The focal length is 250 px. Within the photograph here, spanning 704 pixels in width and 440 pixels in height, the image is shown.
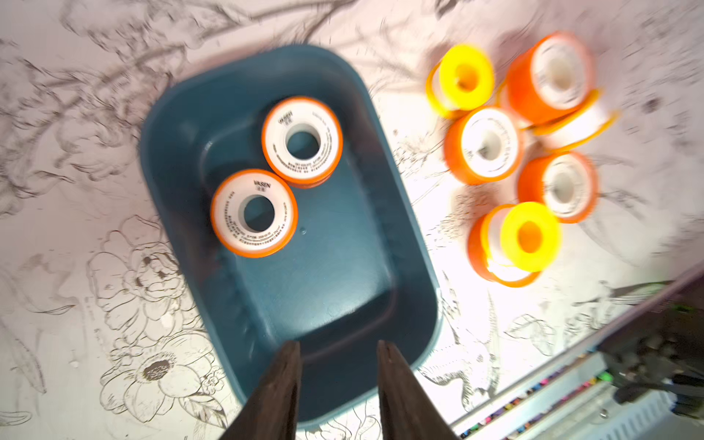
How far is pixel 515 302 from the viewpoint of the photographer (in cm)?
27.2

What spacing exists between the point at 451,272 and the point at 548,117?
0.556 ft

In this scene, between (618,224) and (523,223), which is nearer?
(523,223)

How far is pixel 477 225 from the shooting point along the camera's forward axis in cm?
25.4

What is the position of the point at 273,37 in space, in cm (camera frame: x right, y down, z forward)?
(-6.4, -16.0, 23.8)

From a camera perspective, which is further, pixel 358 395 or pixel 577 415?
pixel 577 415

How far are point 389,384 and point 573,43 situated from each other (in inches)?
12.72

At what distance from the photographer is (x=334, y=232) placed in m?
0.242

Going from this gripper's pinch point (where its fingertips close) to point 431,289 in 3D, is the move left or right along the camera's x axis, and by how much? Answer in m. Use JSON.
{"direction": "right", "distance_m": 0.071}

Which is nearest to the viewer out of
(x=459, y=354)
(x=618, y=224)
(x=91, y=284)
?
(x=91, y=284)

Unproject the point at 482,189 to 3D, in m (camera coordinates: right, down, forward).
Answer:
(0.154, -0.026, 0.268)

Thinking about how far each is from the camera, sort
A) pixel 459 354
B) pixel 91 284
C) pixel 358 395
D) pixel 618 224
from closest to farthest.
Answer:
pixel 358 395, pixel 91 284, pixel 459 354, pixel 618 224

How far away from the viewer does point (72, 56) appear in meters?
0.216

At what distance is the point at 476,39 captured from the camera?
0.268 metres

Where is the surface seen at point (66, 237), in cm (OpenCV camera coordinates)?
(-23.8, 1.8, 21.5)

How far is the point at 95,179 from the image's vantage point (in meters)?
0.218

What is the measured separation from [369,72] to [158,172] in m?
0.205

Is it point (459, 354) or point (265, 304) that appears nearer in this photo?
point (265, 304)

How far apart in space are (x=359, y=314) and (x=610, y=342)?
11.52 inches

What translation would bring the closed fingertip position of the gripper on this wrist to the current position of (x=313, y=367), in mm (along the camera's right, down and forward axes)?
(-24, 79, 129)

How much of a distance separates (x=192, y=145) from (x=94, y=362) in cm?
19.8

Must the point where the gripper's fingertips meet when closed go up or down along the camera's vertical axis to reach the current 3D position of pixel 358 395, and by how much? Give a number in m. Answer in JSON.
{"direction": "down", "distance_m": 0.075}

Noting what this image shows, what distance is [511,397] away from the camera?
10.60 inches

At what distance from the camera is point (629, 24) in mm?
294

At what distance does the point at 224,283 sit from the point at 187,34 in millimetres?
216

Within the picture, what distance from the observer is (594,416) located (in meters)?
0.281

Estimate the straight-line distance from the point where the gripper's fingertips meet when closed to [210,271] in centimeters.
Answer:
13.7
